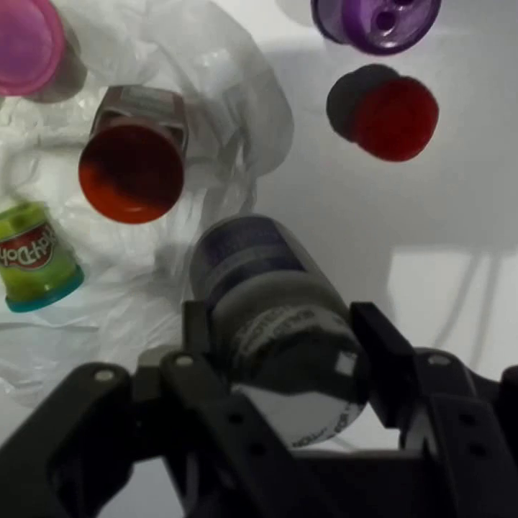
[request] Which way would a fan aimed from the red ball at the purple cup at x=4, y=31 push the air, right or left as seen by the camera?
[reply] left
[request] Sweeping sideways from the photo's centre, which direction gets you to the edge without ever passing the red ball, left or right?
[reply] left
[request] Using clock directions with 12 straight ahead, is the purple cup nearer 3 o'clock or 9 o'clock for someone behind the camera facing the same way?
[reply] 9 o'clock
